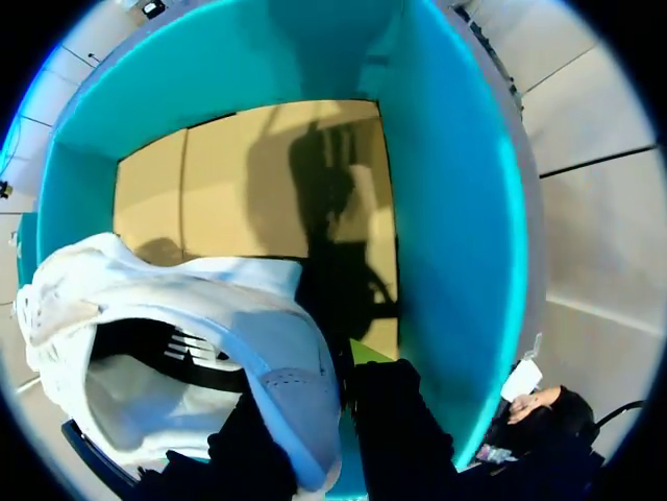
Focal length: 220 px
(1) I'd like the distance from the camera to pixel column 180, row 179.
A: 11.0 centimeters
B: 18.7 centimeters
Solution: B
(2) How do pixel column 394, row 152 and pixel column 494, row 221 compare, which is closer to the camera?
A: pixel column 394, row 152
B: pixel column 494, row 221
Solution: B
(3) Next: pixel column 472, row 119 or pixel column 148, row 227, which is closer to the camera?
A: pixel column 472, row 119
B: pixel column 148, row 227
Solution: A
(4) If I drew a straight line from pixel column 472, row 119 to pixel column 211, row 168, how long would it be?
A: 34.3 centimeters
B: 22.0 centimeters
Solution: B
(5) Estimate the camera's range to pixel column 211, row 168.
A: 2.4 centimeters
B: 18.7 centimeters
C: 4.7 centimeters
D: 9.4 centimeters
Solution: B
